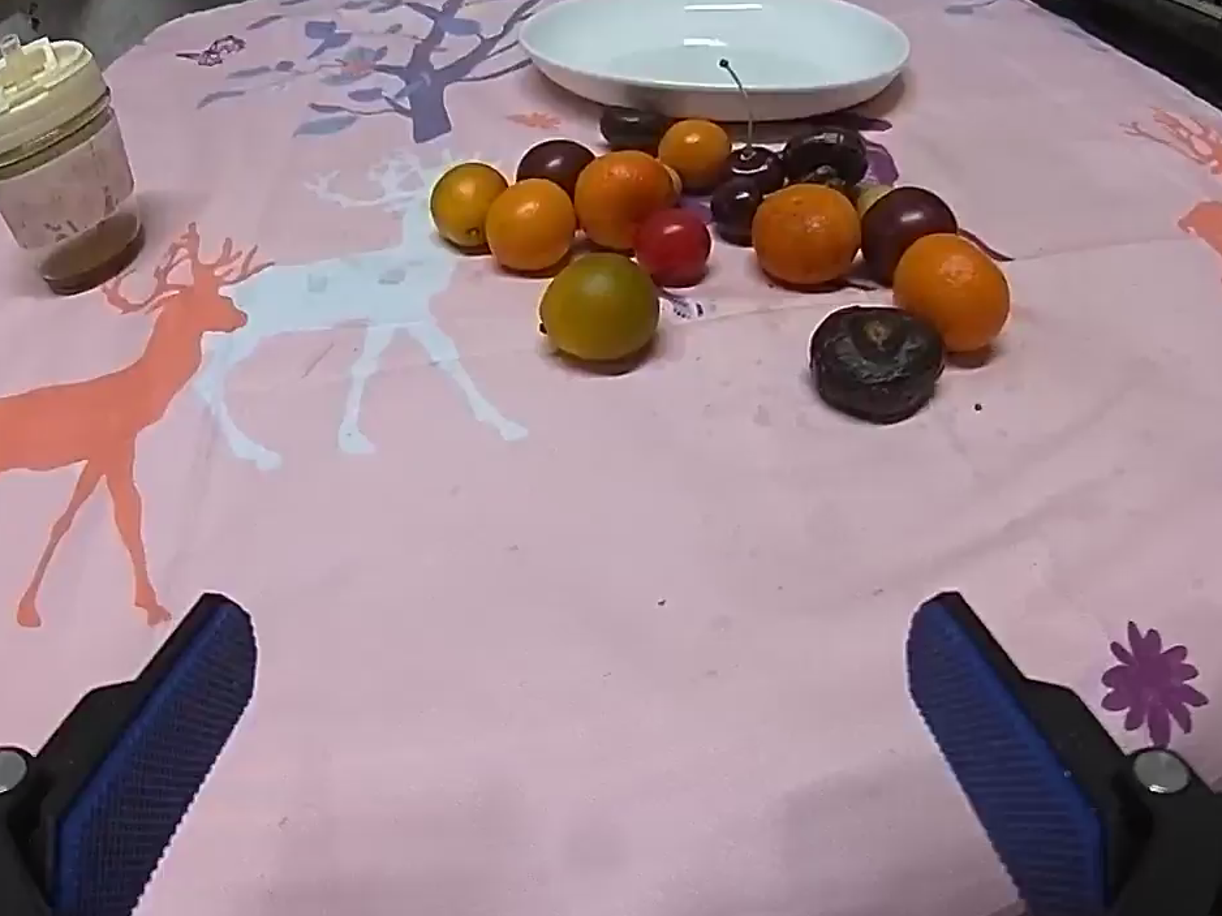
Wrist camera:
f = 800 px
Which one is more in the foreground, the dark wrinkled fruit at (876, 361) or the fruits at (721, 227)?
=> That would be the dark wrinkled fruit.
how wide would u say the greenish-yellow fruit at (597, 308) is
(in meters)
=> I'd estimate 0.042 m.
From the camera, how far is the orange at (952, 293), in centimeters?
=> Around 25.7 cm.
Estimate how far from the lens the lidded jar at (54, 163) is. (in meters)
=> Roughly 0.321 m from the viewpoint.
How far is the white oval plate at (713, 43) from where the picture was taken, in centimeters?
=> Close to 54.1 cm.
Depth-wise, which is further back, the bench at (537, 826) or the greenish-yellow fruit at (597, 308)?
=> Looks like the greenish-yellow fruit.
